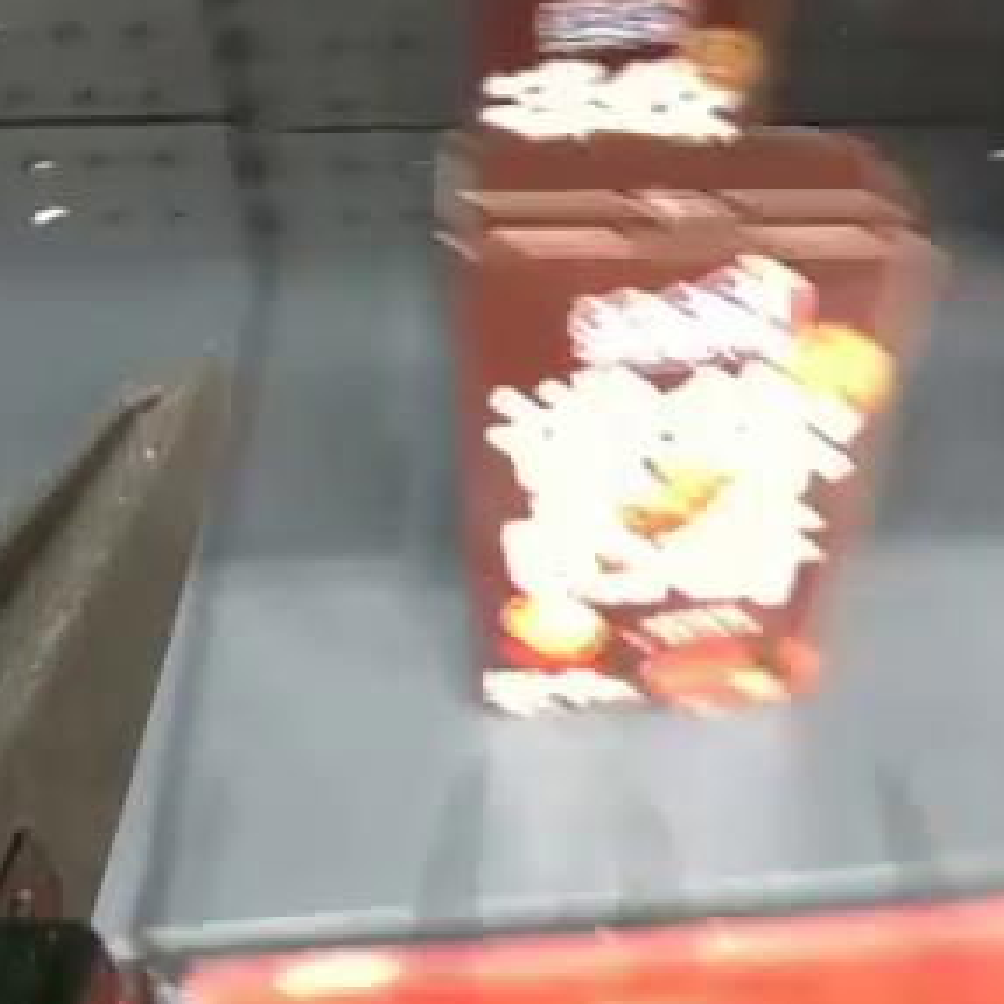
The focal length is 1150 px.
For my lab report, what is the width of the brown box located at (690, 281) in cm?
9.2 centimetres
